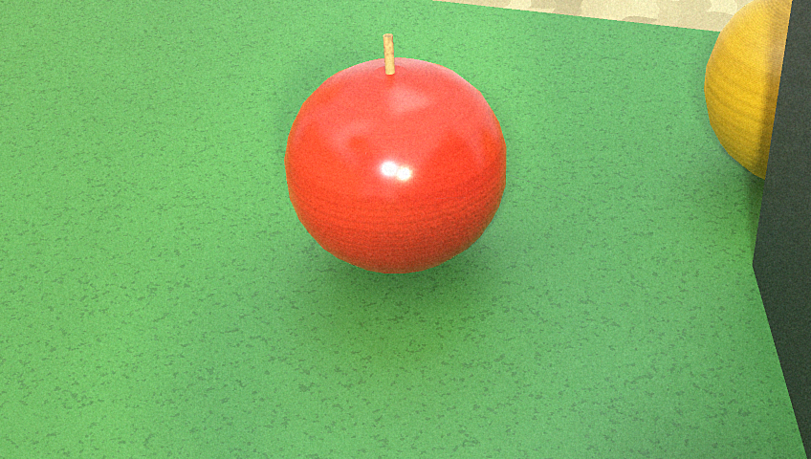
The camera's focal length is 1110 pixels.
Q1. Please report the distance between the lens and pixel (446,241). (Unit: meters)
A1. Roughly 0.283 meters.

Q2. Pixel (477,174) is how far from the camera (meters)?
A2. Roughly 0.279 meters.

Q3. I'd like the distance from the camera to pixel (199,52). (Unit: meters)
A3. Roughly 0.435 meters.

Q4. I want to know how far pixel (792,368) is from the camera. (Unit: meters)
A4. Roughly 0.255 meters.

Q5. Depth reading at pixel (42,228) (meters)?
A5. Roughly 0.334 meters.

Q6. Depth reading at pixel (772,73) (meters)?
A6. Roughly 0.300 meters.

